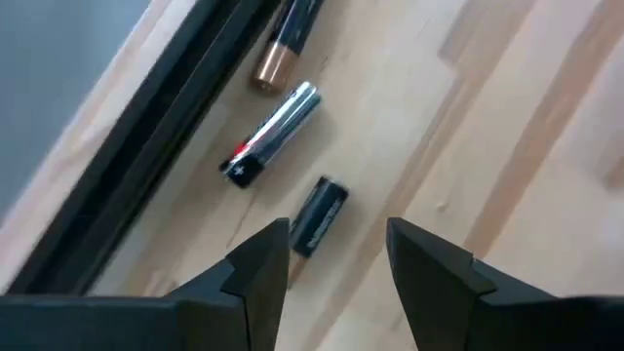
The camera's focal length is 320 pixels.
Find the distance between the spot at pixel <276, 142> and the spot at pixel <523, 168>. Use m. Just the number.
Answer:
0.113
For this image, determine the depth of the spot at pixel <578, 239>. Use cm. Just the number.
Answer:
14.7
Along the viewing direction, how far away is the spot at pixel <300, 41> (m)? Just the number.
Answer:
0.125
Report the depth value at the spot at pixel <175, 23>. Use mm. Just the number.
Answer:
113
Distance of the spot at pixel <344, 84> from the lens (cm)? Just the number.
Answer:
13.4
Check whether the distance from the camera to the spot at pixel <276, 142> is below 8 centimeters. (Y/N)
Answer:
N
